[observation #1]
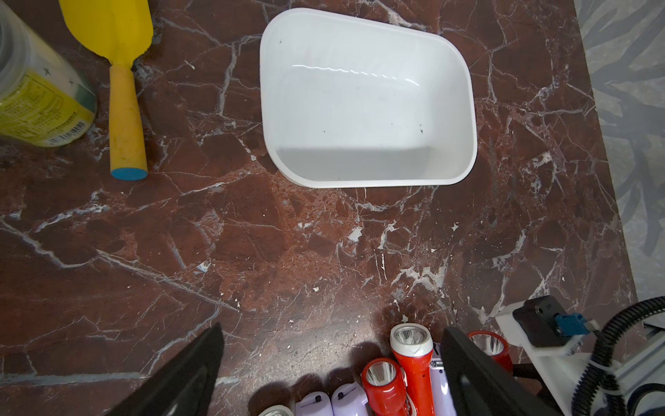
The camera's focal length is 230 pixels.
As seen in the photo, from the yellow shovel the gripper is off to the right.
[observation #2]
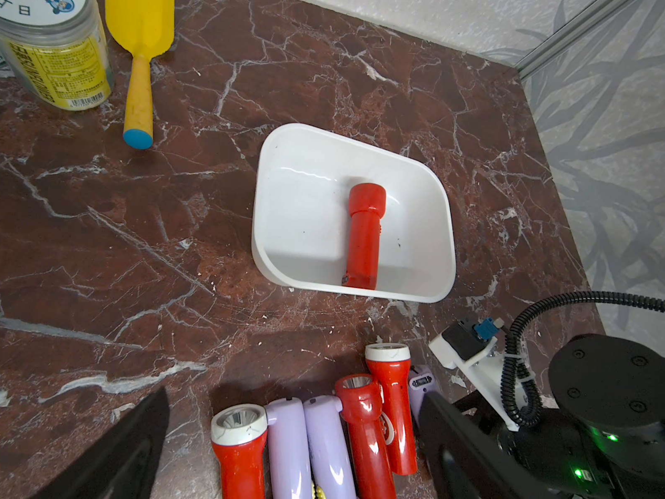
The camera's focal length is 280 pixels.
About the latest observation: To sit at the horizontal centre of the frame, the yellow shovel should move right.
